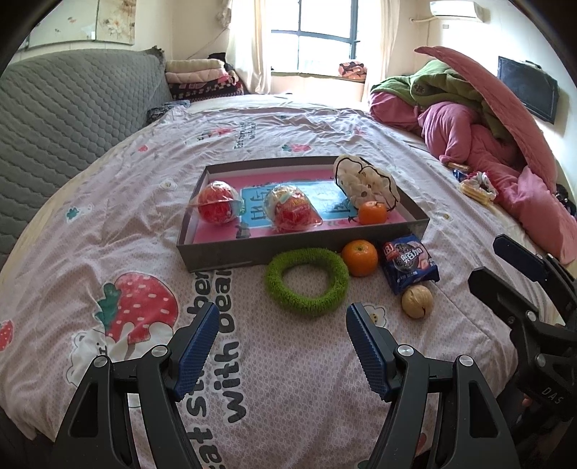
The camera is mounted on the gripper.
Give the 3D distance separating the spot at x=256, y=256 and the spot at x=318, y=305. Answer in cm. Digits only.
8.3
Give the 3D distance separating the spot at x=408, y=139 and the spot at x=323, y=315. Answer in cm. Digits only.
83.6
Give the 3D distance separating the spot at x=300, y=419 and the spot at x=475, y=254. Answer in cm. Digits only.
32.9
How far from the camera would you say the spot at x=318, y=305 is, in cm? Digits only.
18.5
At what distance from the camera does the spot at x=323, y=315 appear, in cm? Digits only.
19.5
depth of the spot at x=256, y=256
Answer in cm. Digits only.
22.9
